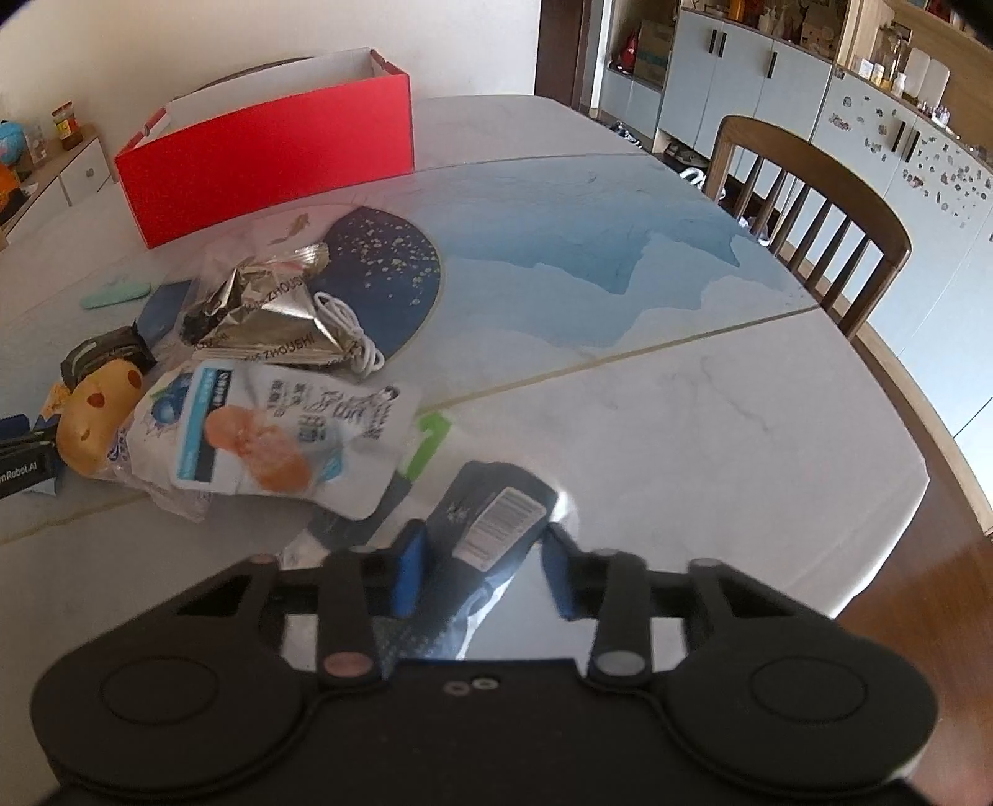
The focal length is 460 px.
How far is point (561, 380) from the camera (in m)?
0.25
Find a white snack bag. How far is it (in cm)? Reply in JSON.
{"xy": [260, 429], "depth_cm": 18.7}
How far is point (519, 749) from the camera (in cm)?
4.2
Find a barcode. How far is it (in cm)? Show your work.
Position in the image: (512, 513)
Edges: (481, 513), (512, 545)
Span in the image = √((512 − 481)² + (545 − 513)²) = 45 px
Real span ≈ 1.4 cm
Distance from the camera = focal length × real span ÷ span in the image = 460 × 1.4 ÷ 45 = 14.3 cm
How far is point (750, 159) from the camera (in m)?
1.67
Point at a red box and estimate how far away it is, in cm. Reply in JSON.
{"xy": [264, 138], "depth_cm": 30.8}
